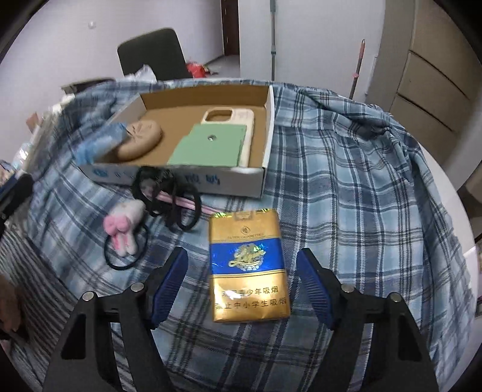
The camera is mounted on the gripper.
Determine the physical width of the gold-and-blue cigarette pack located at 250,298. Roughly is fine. 5 centimeters
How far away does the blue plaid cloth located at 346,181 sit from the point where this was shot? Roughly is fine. 19 centimeters
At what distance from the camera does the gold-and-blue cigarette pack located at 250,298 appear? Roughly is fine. 11 centimeters
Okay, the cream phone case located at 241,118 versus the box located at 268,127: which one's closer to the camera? the box
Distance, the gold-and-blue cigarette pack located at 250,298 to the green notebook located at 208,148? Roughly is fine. 15 centimeters
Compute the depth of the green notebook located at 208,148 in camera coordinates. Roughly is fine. 19 centimeters
